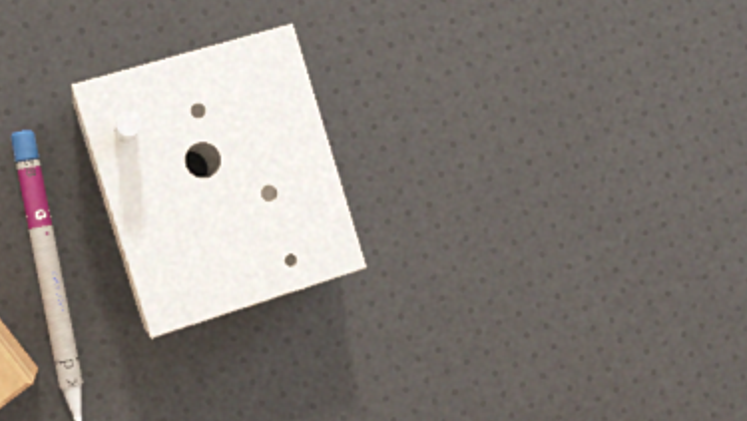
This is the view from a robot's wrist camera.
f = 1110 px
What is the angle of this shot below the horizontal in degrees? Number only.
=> 75
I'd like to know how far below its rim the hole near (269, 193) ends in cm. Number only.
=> 0.5
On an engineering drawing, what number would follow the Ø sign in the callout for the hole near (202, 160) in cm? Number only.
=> 1.3
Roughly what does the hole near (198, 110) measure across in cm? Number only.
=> 0.6
